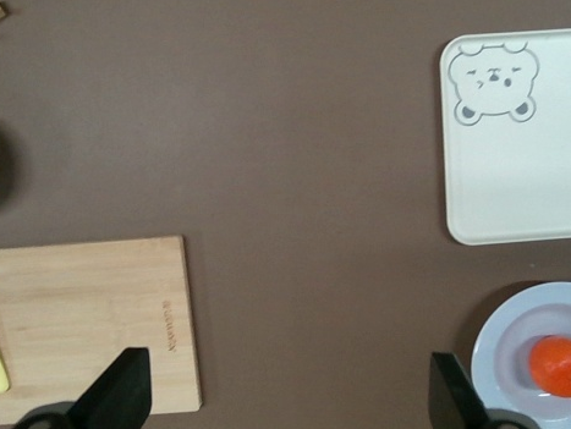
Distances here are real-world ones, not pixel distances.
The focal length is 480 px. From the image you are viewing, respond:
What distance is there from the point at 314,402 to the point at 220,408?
5.08 inches

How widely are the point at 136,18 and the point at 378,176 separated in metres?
0.364

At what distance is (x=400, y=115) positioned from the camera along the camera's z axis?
0.593 meters

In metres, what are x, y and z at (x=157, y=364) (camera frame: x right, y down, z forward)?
(-0.169, 0.199, 0.646)

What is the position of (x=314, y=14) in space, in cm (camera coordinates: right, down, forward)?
(3.7, -25.1, 58.2)

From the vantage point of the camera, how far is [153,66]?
0.604 m

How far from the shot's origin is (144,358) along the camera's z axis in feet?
0.501

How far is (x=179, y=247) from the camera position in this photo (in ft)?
2.038

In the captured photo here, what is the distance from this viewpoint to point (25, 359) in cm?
65.6

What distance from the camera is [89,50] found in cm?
60.7

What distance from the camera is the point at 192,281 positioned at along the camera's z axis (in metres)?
0.640

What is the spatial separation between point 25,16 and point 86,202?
243 millimetres

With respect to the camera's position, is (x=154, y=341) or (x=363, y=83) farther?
(x=154, y=341)

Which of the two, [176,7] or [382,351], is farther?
[382,351]

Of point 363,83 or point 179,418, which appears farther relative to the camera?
point 179,418

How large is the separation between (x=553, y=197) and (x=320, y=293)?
33.0cm

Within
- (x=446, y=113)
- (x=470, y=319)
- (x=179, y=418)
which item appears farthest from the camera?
(x=179, y=418)

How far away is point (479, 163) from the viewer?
592 millimetres

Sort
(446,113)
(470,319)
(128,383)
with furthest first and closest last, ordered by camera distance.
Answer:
(470,319)
(446,113)
(128,383)

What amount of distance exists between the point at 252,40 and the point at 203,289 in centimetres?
32.7

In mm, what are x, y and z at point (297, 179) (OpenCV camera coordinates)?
(16, -46, 613)

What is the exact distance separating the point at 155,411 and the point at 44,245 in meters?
0.266

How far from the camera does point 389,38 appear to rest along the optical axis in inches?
22.85
